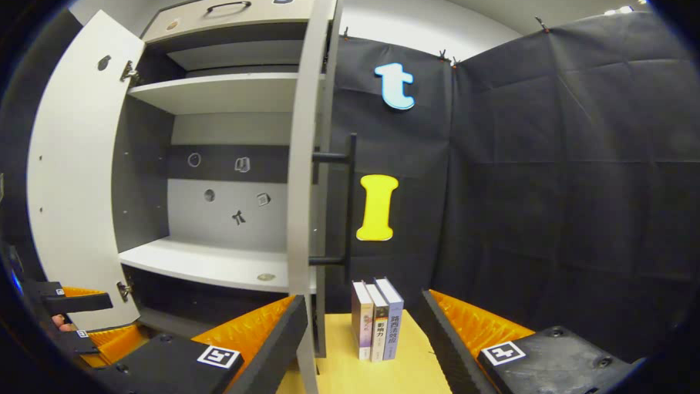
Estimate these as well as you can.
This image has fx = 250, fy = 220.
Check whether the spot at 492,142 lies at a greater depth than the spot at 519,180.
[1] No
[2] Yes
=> [2] Yes
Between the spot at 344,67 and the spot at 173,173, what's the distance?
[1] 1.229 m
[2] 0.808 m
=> [2] 0.808 m
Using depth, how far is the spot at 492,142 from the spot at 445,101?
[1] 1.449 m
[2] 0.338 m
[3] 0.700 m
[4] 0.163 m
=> [2] 0.338 m
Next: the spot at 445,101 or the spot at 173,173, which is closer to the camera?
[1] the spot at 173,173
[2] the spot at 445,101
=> [1] the spot at 173,173
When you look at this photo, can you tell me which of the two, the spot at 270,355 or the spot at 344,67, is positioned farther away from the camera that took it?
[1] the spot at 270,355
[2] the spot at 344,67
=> [2] the spot at 344,67
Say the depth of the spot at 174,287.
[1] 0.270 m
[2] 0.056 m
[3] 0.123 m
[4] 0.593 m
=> [4] 0.593 m
